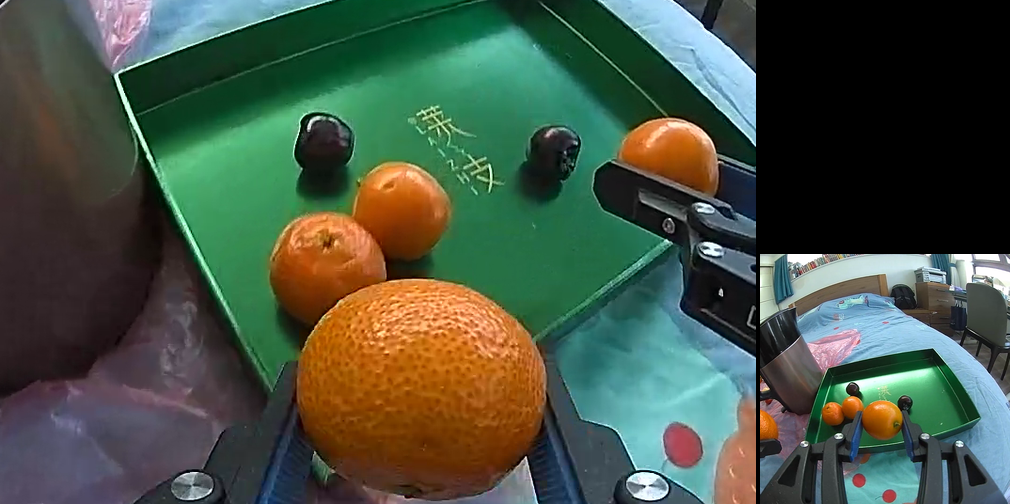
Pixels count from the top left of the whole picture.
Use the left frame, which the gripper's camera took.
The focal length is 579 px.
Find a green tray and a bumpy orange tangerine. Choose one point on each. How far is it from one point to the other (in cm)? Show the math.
Green tray: at (241, 82), depth ≈ 30.6 cm
Bumpy orange tangerine: at (421, 383), depth ≈ 8.5 cm
Offset across the image ≈ 14.3 cm
Depth offset = 30.6 - 8.5 = 22.1 cm
Straight-line distance = sqrt(offset across the image^2 + depth offset^2) = sqrt(14.3^2 + 22.1^2) = 26.3 cm
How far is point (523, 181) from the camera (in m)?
0.30
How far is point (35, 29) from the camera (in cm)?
12.3
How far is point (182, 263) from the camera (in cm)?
23.9
